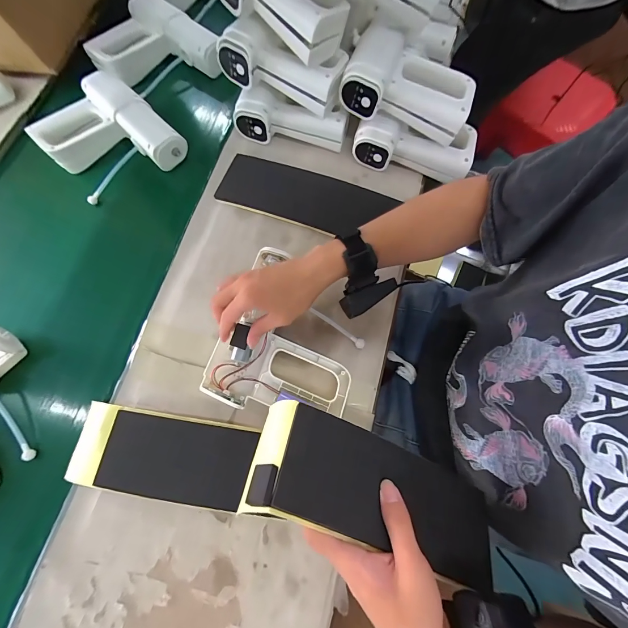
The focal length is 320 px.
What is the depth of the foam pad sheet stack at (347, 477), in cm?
29.5
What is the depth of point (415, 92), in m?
0.43
